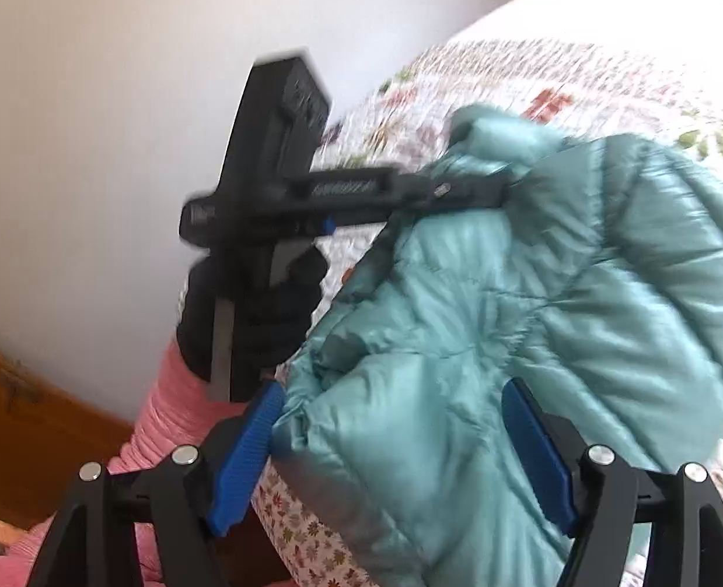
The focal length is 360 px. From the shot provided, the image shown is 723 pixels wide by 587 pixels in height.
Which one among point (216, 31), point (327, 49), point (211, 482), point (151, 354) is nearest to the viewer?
point (211, 482)

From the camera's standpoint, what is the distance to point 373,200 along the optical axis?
0.177 m

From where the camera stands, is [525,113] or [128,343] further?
[128,343]

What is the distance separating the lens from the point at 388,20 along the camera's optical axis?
1009 mm

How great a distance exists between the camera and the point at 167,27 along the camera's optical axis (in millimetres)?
687

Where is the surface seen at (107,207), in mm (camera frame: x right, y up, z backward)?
(-766, 254, -852)

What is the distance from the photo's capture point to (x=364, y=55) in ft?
3.436

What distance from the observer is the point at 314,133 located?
24.9 centimetres

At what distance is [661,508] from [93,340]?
4.541 feet

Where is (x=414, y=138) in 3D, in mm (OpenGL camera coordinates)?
(73, 228, -488)

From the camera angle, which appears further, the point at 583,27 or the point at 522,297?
the point at 583,27

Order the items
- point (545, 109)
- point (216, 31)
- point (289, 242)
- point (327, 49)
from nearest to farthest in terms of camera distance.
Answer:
point (289, 242), point (545, 109), point (216, 31), point (327, 49)

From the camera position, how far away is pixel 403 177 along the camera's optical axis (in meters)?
0.186

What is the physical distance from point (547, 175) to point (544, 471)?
0.182 metres

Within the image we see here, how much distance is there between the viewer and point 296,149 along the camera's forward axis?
222 mm

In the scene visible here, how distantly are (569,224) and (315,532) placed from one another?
324 millimetres

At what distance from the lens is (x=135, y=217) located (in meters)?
0.920

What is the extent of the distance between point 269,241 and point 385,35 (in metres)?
1.224

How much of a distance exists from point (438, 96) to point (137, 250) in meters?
0.964

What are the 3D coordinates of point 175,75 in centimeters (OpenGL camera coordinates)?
(-54.4, 61.4, -78.3)

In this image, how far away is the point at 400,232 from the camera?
0.712 ft

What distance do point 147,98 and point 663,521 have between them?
116.4 cm

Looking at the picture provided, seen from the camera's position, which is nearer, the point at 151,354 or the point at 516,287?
the point at 516,287
